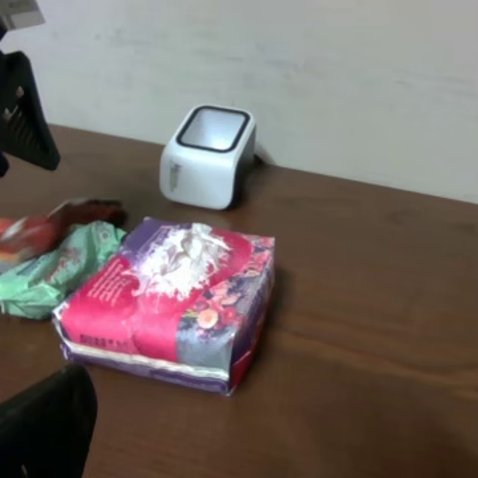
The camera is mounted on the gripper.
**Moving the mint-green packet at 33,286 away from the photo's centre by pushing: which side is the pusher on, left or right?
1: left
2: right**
2

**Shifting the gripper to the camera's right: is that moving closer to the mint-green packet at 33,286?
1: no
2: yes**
1

